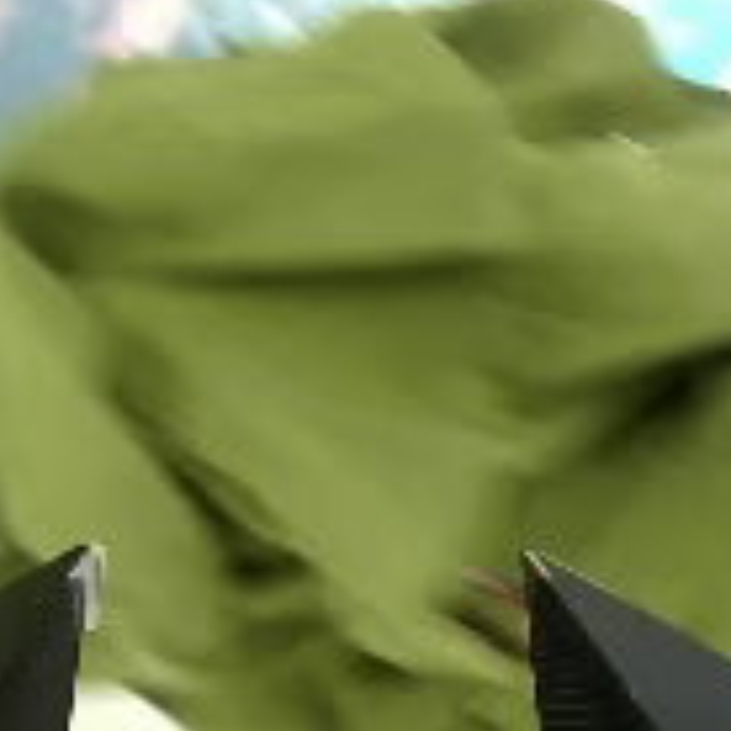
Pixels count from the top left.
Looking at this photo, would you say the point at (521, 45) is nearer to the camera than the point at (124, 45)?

Yep

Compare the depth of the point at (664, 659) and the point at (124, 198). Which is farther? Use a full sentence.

Of the point at (664, 659) and the point at (124, 198), the camera is farther from the point at (124, 198).

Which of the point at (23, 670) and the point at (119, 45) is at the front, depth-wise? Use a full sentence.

Between the point at (23, 670) and the point at (119, 45), the one more in the foreground is the point at (23, 670).

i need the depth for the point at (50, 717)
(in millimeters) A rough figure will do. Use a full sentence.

In this image, the depth of the point at (50, 717) is roughly 152 millimeters.

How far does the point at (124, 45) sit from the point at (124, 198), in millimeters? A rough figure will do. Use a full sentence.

The actual distance between the point at (124, 198) and the point at (124, 45) is close to 392 millimeters.

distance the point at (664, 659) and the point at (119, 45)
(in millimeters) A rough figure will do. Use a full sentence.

In the real scene, the point at (664, 659) and the point at (119, 45) are separated by 519 millimeters, point to point.

